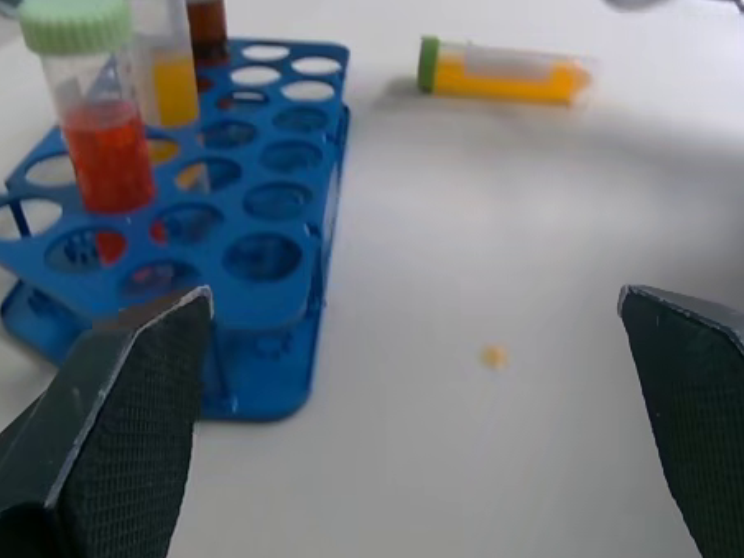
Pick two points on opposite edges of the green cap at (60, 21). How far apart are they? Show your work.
Physical span ≈ 3.3 cm
Edge pixels: (20, 21), (130, 21)
Span in the image = 130 − 20 = 110 px
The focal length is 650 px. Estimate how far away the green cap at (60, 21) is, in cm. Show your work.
Distance = focal length × physical span / span in the image = 650 × 3.3 / 110 = 19.5 cm
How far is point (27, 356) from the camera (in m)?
0.246
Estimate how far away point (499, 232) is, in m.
0.312
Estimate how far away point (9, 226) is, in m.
0.298
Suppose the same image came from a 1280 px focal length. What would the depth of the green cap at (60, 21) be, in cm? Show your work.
Distance = focal length × physical span / span in the image = 1280 × 3.3 / 110 = 38.4 cm
